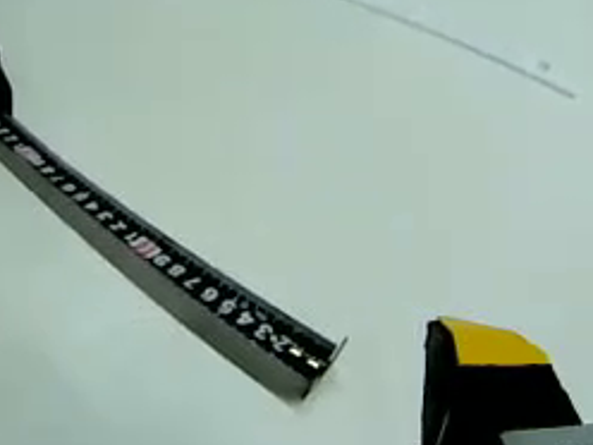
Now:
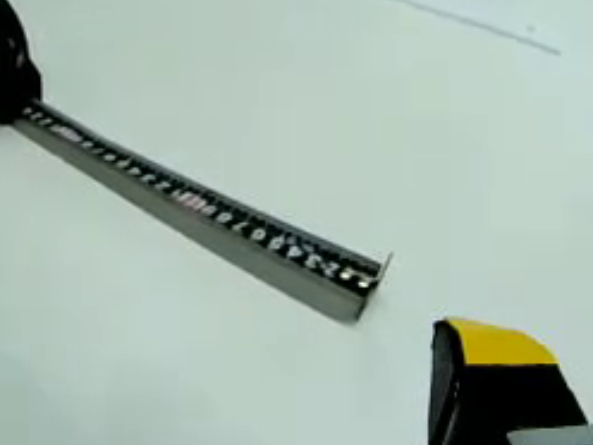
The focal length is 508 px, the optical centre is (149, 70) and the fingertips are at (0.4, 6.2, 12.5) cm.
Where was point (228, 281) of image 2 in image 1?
[173, 340]
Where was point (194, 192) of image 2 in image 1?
[150, 237]
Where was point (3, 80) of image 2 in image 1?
out of view
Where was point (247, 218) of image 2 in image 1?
[201, 274]
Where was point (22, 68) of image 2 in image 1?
out of view
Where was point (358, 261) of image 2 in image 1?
[313, 338]
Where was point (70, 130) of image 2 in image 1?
[34, 151]
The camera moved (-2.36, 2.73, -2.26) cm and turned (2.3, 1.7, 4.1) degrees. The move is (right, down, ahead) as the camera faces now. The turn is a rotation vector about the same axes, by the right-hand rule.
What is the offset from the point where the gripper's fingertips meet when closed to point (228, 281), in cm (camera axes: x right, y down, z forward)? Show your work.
Same point in image 1: (173, 340)
Lens distortion: too large to triangulate
Depth ≈ 21.6 cm
Right of the camera ≈ 3.6 cm
Down from the camera ≈ 9.6 cm
Offset = (right, down, depth) − fingertips = (3.6, 9.6, 21.6) − (0.4, 6.2, 12.5) = (3.2, 3.4, 9.1) cm
Is that point where the fingertips would close? no
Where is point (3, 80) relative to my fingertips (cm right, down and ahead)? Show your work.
Same point in image 1: out of view, so can't triangulate
Depth ≈ 32.9 cm
Right of the camera ≈ -9.7 cm
Down from the camera ≈ 0.7 cm
Offset = (right, down, depth) − fingertips = (-9.7, 0.7, 32.9) − (0.4, 6.2, 12.5) = (-10.1, -5.5, 20.4) cm
Is that point where the fingertips would close? no
